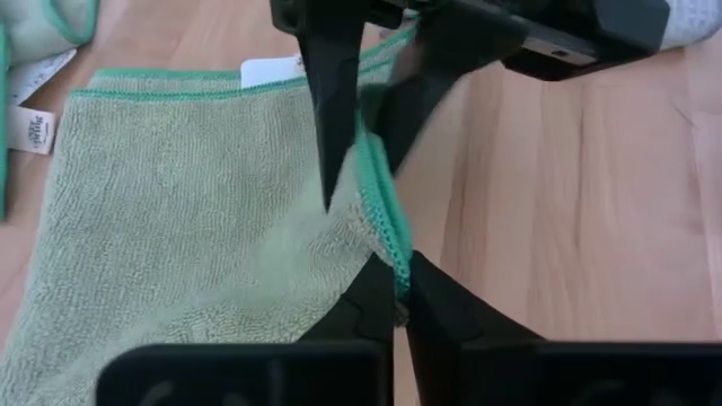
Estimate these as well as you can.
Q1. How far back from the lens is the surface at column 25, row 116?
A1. It's about 207 mm away.

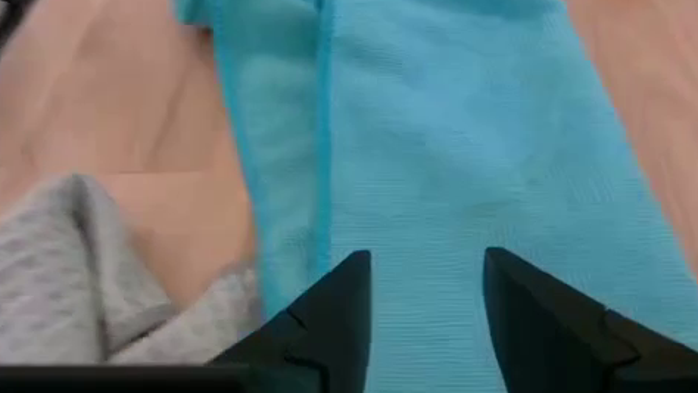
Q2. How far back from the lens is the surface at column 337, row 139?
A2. It's about 200 mm away.

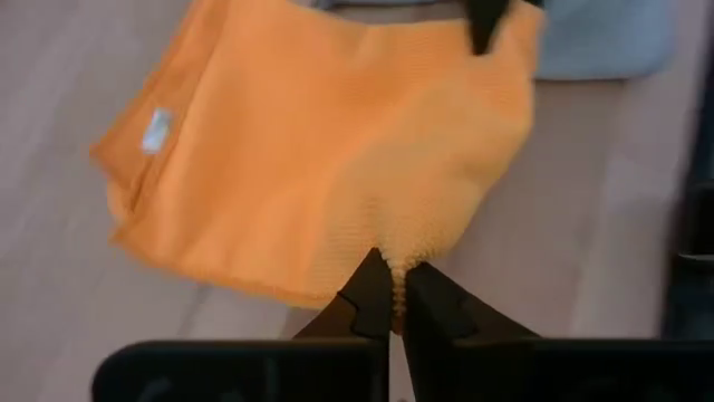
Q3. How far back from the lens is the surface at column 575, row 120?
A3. It's about 216 mm away.

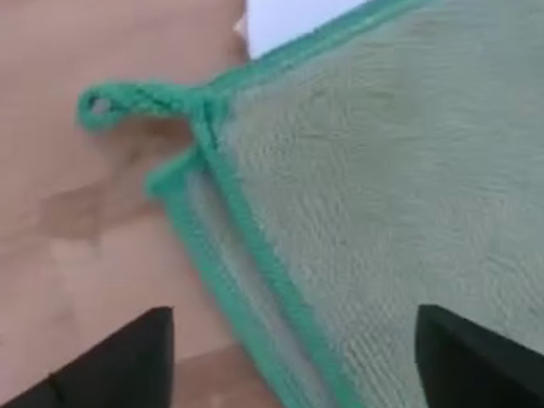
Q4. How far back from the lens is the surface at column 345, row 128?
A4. It's about 137 mm away.

